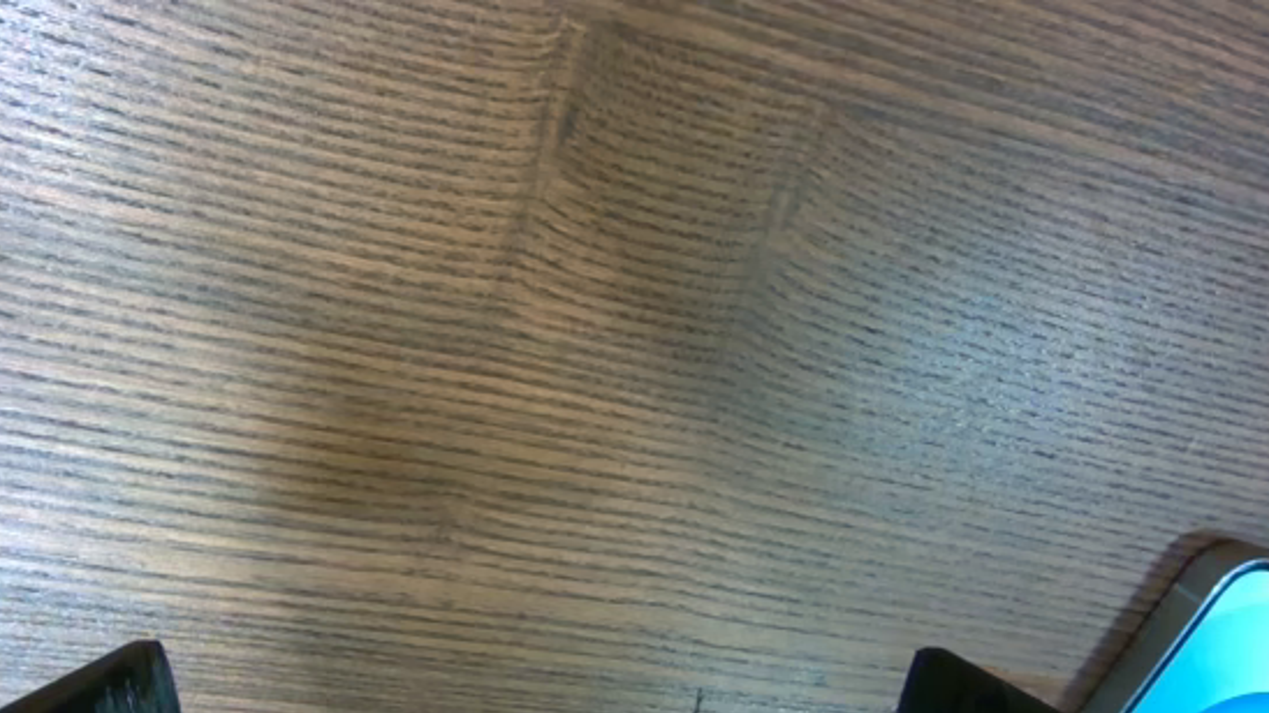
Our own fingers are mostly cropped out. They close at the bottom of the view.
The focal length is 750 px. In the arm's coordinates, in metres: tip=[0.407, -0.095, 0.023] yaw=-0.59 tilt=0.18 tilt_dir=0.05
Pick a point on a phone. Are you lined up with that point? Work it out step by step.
Phone: at (1189, 702)
Spot straight below the gripper: (514, 545)
Offset right in the picture ≈ 0.140 m
Offset up in the picture ≈ -0.044 m
Picture right, in the arm's axes = (cos(yaw), sin(yaw)) = (cos(-0.59), sin(-0.59)) = (0.831, -0.556)
Picture up, in the arm's axes = (-sin(yaw), cos(yaw)) = (0.556, 0.831)
Move = offset right × picture right + offset up × picture up = 0.140 × (0.831, -0.556) + (-0.044) × (0.556, 0.831) = (0.092, -0.114) m
Goal = tip + move = (0.407, -0.095) + (0.092, -0.114) = (0.499, -0.209) m
Length of the move = √(0.092² + (-0.114)²) = 0.146 m
Lined up (within 0.02 m)? 0.146 ≥ 0.02, so no
